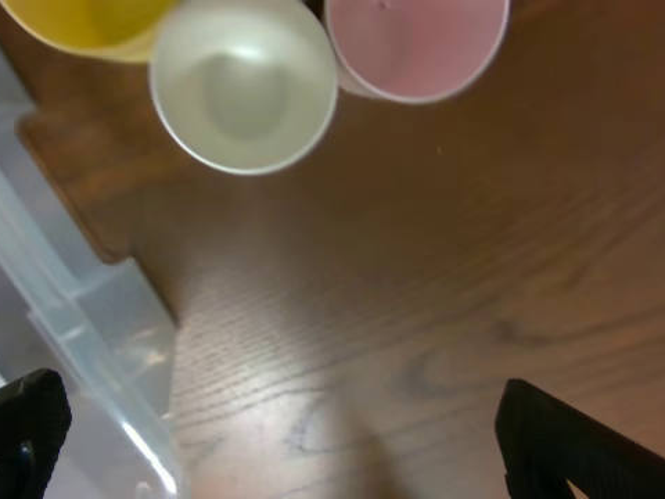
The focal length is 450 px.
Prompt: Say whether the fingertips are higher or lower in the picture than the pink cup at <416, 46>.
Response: In the picture, the fingertips appear lower than the pink cup at <416, 46>.

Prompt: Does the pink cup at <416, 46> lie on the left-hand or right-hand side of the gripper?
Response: It's right for the pink cup at <416, 46>.

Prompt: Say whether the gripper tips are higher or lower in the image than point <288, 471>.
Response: In the image, the gripper tips appear higher than point <288, 471>.

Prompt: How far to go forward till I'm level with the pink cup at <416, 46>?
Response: 21.8 cm ahead.

